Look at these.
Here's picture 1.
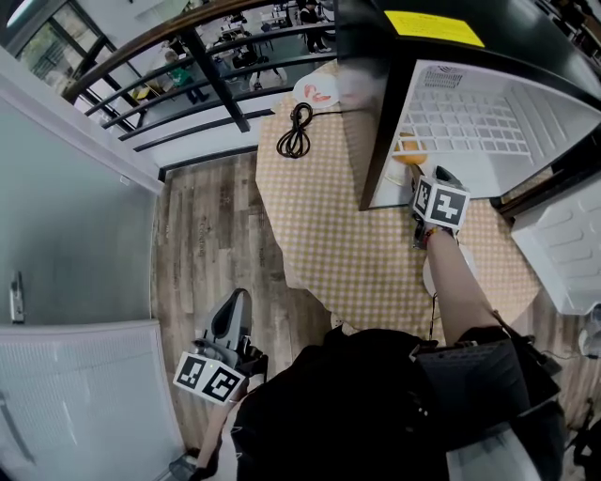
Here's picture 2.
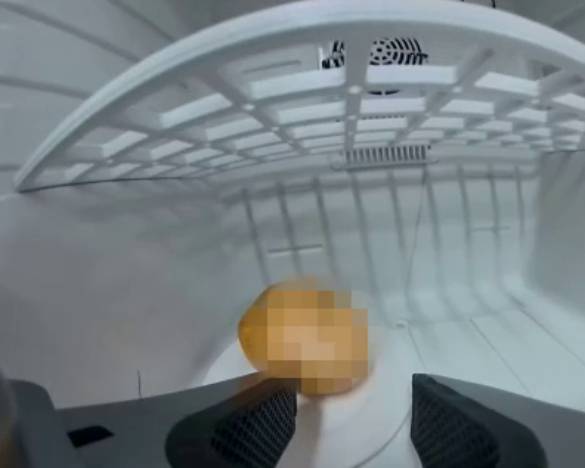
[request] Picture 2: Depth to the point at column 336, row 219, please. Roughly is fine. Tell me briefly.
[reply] It's about 9in away.
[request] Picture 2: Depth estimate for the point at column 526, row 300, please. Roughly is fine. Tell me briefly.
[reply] Roughly 6in.
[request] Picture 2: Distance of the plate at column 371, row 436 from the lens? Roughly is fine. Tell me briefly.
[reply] It's about 4in away.
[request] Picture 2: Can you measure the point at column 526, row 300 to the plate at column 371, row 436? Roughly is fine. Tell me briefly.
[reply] Around 9in.
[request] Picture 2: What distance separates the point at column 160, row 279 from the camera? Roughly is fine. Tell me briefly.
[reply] Estimated at 6in.
